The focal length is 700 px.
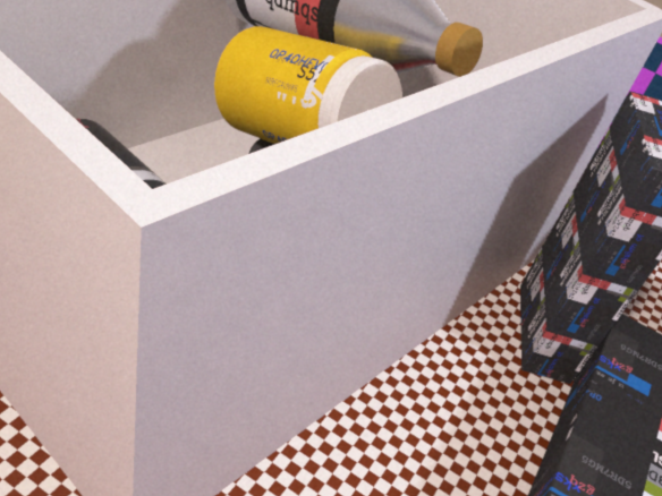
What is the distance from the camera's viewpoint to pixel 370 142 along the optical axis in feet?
0.880

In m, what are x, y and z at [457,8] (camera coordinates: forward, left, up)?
(0.547, -0.098, 0.186)

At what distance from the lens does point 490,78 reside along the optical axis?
0.325 meters

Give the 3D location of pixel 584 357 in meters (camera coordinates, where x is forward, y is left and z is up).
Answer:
(0.476, -0.175, -0.076)

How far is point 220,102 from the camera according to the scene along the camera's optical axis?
47.2 cm

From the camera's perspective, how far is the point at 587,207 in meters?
0.460

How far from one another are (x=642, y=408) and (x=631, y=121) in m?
0.176

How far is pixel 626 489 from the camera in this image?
37.2 cm

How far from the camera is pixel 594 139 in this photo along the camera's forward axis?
19.77 inches

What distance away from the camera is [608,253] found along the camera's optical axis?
418 millimetres

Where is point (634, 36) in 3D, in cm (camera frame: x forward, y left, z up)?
(42.5, -18.4, 12.8)

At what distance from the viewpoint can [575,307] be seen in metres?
0.450

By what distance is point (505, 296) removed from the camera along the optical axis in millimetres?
553
